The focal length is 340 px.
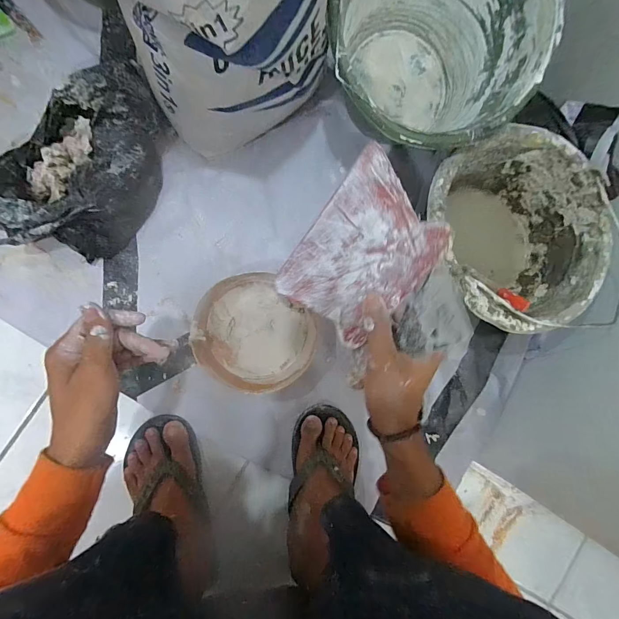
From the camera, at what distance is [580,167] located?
42.8 cm

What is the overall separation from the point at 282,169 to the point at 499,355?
442 millimetres

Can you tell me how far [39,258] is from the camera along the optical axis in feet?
1.595

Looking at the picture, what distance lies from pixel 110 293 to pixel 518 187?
24.26 inches

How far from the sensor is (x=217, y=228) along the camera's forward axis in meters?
0.517

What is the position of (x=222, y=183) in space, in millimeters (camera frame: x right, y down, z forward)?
(-130, -188, 509)

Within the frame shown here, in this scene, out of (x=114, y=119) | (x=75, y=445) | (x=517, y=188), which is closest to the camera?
(x=75, y=445)

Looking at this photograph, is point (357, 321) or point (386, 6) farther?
point (386, 6)

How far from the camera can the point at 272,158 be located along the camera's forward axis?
1.685 feet

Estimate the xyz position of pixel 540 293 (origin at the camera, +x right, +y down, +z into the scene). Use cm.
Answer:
(32.8, -2.2, 48.4)

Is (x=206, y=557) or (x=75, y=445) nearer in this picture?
(x=75, y=445)

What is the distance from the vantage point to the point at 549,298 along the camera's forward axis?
466 millimetres

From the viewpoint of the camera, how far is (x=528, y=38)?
39.0 cm

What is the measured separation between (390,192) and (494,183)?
0.301m

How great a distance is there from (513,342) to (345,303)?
34.0cm

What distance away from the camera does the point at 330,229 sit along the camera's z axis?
0.332 metres

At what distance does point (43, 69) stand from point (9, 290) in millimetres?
318

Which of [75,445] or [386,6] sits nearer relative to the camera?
[75,445]

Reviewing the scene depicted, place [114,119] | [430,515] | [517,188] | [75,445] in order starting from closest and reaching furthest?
[75,445], [430,515], [114,119], [517,188]

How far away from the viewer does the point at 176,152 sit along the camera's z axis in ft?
1.620

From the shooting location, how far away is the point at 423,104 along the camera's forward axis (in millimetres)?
517

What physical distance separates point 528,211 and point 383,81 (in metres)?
0.292

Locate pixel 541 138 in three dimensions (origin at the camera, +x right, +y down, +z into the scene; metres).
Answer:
(0.287, -0.211, 0.421)
